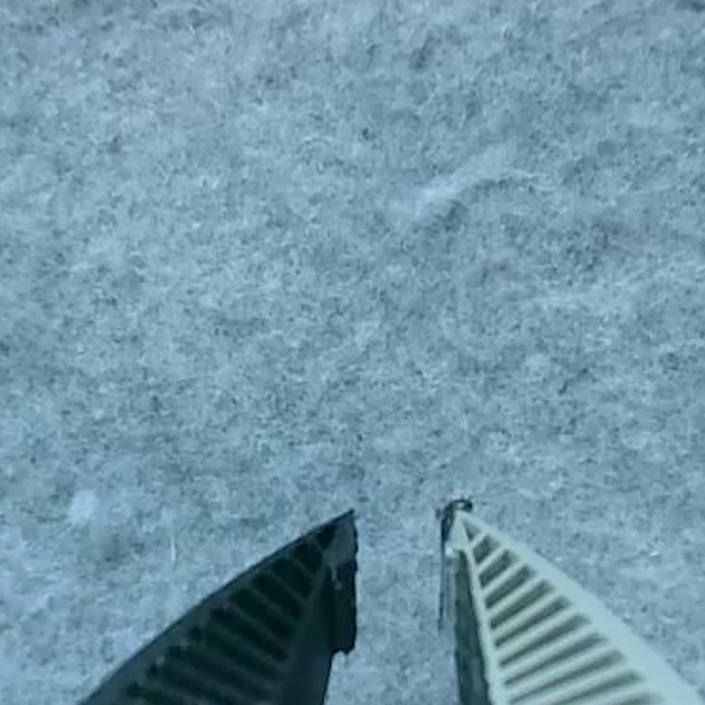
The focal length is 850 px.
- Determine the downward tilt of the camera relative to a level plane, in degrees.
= 80
